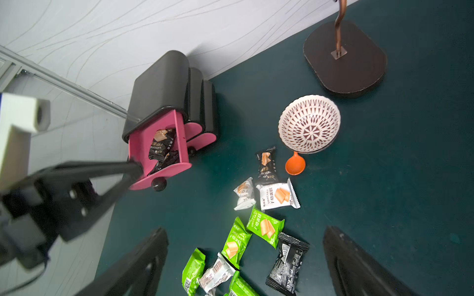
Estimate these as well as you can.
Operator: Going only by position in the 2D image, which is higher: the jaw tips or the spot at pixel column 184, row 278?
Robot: the jaw tips
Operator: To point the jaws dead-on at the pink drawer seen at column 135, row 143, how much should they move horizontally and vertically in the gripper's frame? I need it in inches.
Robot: 10.8in to the left and 4.0in down
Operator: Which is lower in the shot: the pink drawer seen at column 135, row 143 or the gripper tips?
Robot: the gripper tips
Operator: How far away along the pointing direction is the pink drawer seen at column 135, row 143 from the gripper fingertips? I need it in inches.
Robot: 12.5in
